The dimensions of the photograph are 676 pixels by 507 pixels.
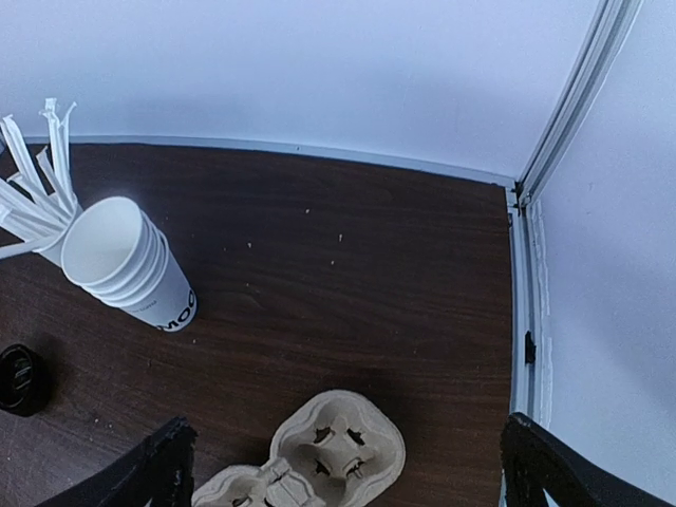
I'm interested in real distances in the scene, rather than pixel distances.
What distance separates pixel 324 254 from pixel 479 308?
0.631ft

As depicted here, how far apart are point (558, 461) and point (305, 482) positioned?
0.873ft

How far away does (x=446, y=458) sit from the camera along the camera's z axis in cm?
30.7

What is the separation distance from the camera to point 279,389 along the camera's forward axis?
13.65 inches

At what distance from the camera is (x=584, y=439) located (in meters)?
0.252

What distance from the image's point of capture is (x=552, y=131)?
0.400 meters

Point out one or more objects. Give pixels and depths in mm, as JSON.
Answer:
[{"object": "carrier", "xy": [338, 449], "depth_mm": 312}]

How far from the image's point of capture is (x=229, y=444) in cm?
31.6

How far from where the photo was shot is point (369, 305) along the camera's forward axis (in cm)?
39.3

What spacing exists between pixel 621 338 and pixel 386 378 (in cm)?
23.5

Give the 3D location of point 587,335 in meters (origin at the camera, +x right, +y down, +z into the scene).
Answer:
(0.250, 0.086, 0.301)

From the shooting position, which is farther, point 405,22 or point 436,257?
point 436,257

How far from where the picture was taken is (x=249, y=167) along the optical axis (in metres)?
0.502

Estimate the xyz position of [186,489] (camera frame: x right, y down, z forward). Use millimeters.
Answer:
(-45, 69, 81)

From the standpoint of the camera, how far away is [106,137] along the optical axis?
22.36 inches

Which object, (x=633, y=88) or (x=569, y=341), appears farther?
(x=569, y=341)

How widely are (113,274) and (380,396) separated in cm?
27.3
